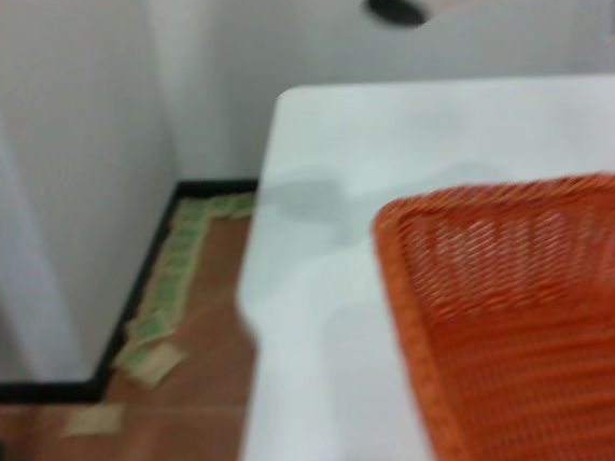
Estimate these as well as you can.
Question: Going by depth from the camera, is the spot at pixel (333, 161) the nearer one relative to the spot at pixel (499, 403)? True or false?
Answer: false

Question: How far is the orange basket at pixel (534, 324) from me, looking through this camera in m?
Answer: ~0.455 m

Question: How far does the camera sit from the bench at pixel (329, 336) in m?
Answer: ~0.467 m

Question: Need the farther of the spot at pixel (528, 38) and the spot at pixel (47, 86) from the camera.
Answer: the spot at pixel (528, 38)

